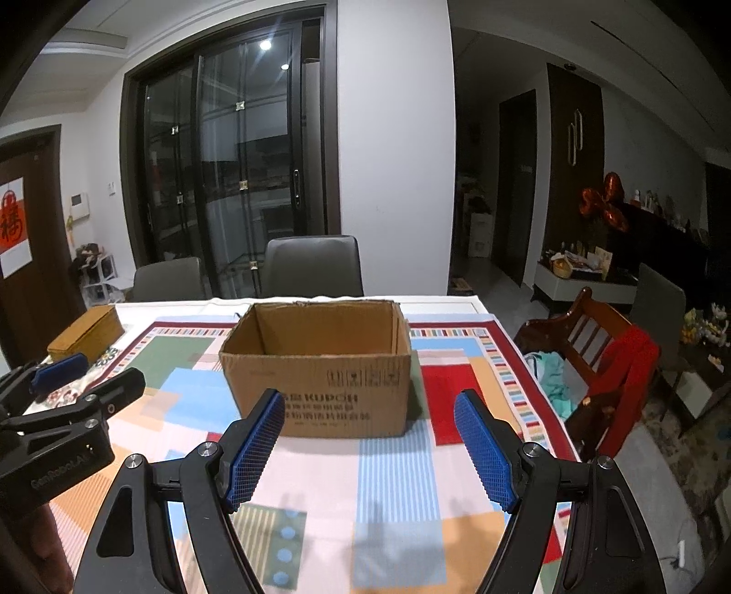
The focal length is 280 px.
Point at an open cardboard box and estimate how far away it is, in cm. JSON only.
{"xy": [319, 389], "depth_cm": 32.2}
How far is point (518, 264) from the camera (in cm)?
272.9
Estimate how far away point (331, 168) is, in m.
1.286
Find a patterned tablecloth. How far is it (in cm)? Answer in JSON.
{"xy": [402, 470], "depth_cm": 32.8}
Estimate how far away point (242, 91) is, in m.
1.119
